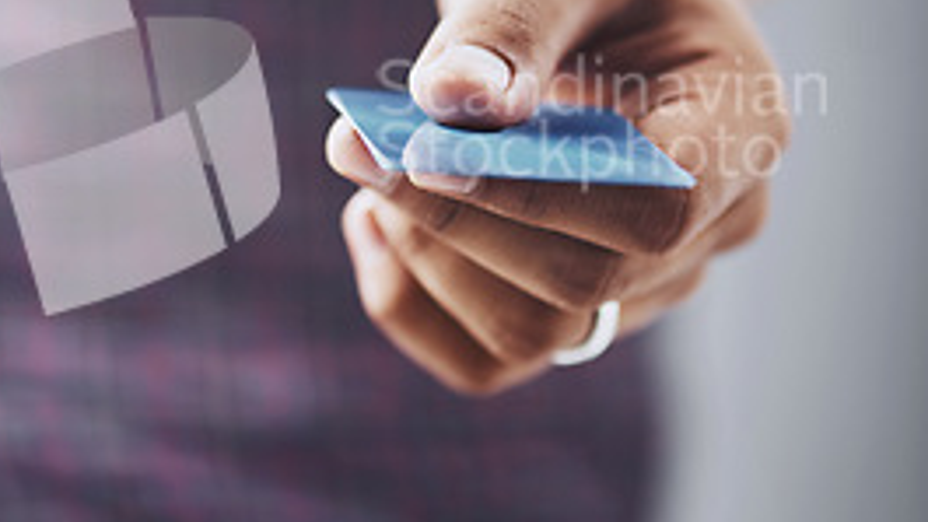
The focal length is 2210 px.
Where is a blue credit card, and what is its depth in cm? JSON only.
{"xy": [513, 145], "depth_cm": 43.2}
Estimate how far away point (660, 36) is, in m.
0.510
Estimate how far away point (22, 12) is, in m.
0.598
